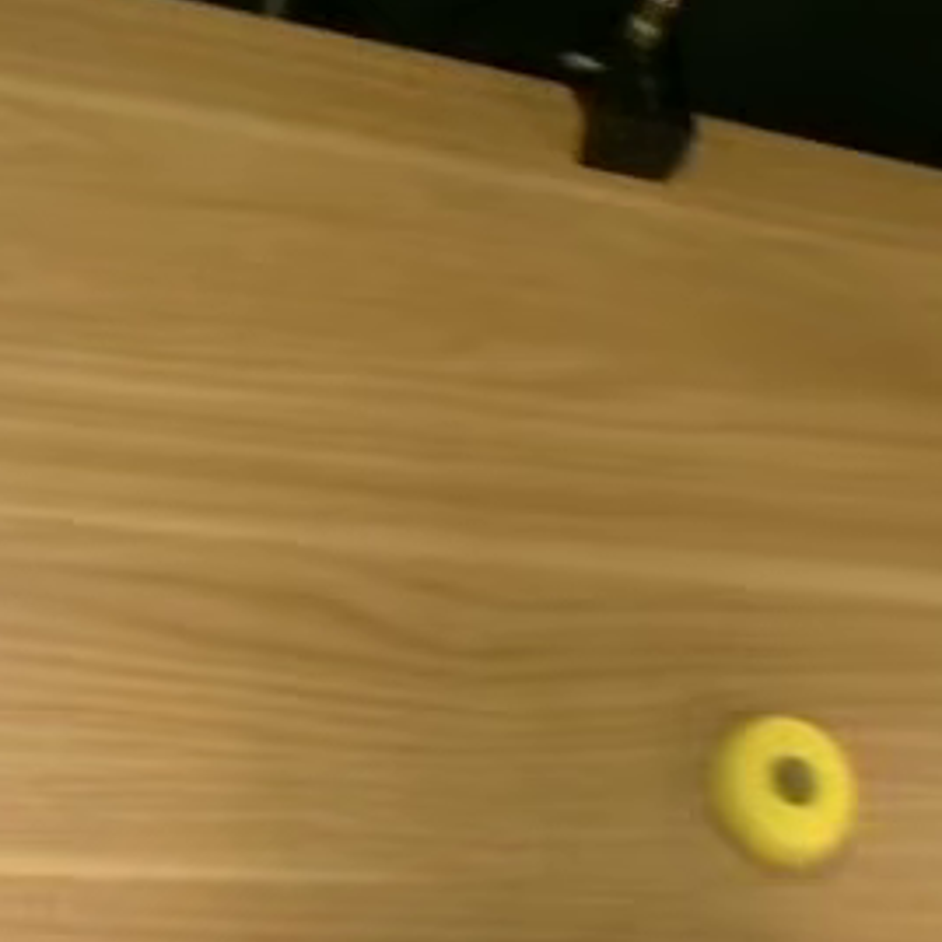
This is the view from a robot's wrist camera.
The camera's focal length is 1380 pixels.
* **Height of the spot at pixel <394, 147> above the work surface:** 0.0 cm
